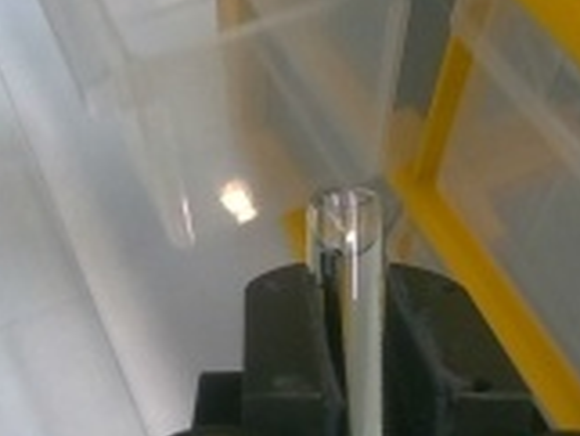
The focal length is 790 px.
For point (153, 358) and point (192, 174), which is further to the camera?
point (153, 358)

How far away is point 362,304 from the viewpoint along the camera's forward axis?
8.6 cm

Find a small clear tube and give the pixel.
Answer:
(347, 336)

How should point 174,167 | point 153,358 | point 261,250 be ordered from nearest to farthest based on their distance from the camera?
point 174,167
point 153,358
point 261,250

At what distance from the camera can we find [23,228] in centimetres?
38.5

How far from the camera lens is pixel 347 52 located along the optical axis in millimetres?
201

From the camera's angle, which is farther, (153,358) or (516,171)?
(153,358)

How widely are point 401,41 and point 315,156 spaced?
0.143 feet

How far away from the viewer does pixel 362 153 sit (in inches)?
9.48

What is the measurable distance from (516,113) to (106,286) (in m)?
0.226

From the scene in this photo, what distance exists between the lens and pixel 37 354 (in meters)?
0.345

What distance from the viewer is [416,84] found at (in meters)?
0.224

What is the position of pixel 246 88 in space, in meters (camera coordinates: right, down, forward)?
(-0.011, -0.031, 0.194)

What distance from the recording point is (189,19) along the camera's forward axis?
32.2cm

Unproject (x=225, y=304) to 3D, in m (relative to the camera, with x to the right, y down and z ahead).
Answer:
(-0.030, 0.041, 0.364)

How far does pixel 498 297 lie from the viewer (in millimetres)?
231

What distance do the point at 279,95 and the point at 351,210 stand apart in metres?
0.121

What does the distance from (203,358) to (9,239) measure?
0.117 meters
